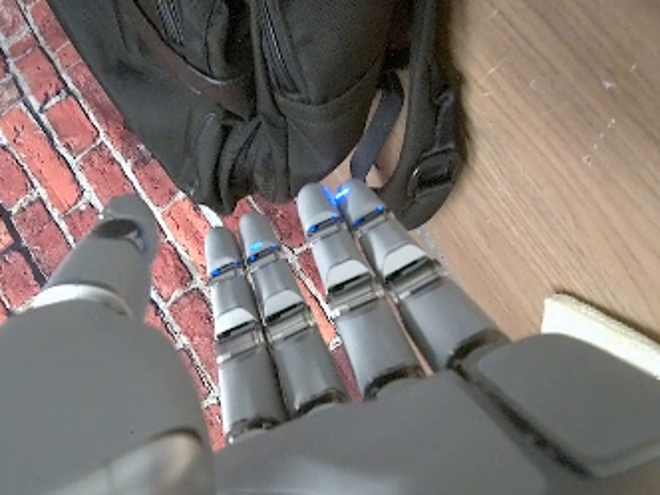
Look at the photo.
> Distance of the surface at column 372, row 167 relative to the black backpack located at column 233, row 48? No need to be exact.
roughly 22 cm
